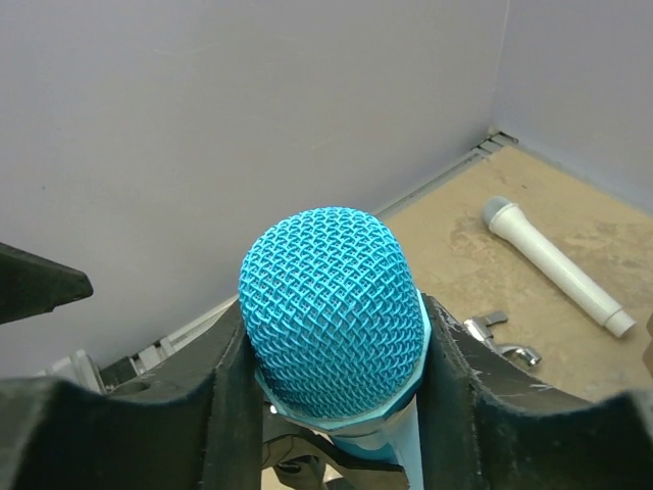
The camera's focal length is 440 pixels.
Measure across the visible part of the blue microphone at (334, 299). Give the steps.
Real size: about 5.5 cm
Edges: (328, 435), (339, 207)
Size in the image = sqrt((339 - 328)^2 + (435 - 207)^2) = 228 px
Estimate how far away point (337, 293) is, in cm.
9.5
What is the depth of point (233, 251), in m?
0.602
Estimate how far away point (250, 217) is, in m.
0.589
